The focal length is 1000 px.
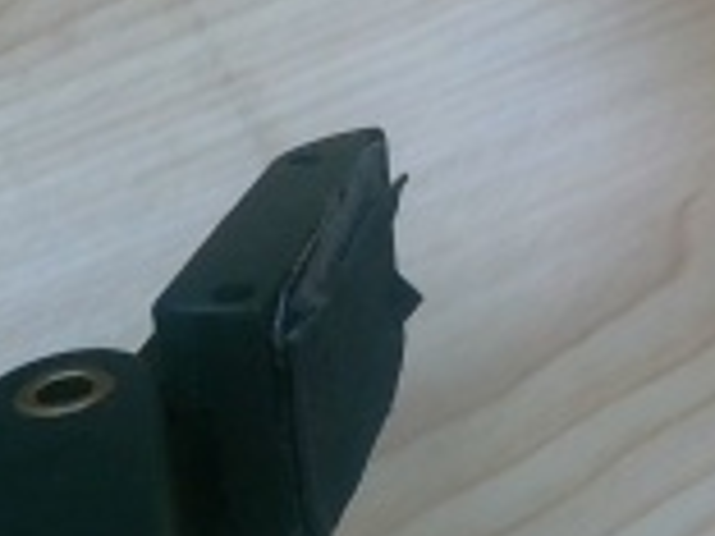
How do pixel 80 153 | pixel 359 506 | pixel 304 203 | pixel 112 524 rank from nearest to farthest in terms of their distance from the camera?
pixel 112 524 → pixel 304 203 → pixel 359 506 → pixel 80 153

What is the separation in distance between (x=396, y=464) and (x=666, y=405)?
50 millimetres

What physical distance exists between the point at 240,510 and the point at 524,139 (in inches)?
4.97

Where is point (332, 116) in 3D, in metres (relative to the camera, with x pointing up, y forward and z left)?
(0.029, 0.198, 0.004)

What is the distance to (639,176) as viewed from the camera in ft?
0.632

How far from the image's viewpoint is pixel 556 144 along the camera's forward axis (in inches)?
7.69

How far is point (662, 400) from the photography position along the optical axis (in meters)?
0.178

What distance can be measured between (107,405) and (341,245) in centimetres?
2.5

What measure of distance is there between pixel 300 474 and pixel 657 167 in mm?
132

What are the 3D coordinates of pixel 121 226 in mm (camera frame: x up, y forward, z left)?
(8, 191, 40)

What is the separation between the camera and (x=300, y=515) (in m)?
0.085

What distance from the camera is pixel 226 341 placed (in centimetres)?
8.0

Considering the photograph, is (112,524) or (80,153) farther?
(80,153)

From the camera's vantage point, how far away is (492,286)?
18.6 cm

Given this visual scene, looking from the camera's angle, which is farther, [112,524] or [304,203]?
[304,203]

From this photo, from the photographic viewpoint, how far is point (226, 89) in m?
0.200

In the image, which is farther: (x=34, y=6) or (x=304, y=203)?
(x=34, y=6)

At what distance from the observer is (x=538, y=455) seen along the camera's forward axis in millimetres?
176

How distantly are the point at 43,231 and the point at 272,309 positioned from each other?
0.121m

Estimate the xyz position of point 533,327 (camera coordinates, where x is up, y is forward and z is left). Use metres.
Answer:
(-0.011, 0.183, -0.033)

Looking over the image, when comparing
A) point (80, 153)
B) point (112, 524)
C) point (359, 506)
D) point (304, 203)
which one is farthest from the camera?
point (80, 153)

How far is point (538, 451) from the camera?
6.93 inches
